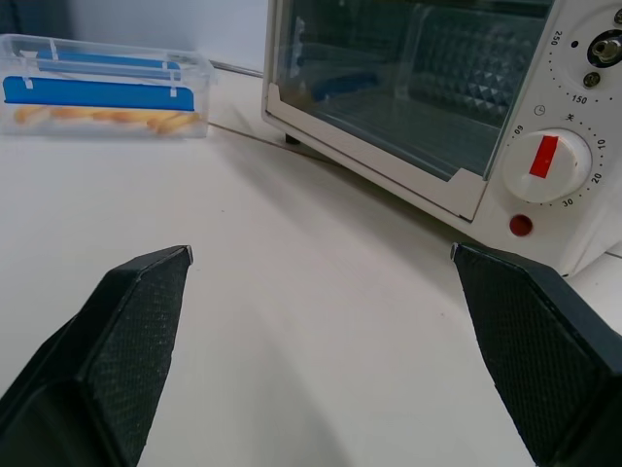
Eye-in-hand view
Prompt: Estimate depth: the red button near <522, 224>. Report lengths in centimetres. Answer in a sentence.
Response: From the lens, the red button near <522, 224> is about 22.0 centimetres away.

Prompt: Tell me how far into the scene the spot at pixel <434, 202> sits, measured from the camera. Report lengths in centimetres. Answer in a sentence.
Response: Looking through the camera, the spot at pixel <434, 202> is about 27.3 centimetres away.

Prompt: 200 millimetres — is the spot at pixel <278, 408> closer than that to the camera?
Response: Yes

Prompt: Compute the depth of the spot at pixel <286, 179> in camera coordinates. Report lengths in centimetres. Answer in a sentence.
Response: The depth of the spot at pixel <286, 179> is 34.0 centimetres.

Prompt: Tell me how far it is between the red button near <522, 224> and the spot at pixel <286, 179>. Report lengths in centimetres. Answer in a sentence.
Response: Measured in 3D, the distance from the red button near <522, 224> to the spot at pixel <286, 179> is 19.1 centimetres.

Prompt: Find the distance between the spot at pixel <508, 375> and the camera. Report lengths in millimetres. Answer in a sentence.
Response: Along the camera's viewing axis, the spot at pixel <508, 375> is 75 millimetres out.

